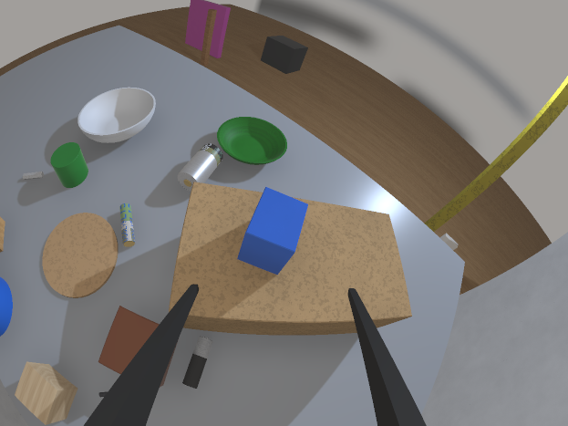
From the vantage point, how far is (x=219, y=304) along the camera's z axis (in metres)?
0.158

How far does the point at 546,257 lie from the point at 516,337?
0.147m

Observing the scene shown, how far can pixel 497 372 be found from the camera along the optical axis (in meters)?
0.212

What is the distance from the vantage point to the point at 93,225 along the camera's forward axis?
0.760ft

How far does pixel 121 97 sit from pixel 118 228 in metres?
0.244

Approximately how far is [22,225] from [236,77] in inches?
95.58

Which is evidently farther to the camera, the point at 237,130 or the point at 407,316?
the point at 237,130

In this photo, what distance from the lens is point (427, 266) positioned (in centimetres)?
34.6

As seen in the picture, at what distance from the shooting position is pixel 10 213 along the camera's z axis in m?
0.193

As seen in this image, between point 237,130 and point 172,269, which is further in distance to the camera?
point 237,130

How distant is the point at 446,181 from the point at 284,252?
109.88 inches

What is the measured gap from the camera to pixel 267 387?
0.203 metres

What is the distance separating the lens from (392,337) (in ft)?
0.874

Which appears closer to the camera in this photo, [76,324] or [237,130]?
[76,324]

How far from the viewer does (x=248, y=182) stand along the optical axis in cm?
33.5

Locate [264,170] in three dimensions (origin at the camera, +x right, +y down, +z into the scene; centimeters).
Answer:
(-2.8, -6.2, 35.7)

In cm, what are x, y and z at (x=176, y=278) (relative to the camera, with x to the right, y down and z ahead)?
(-7.4, 4.5, 15.8)
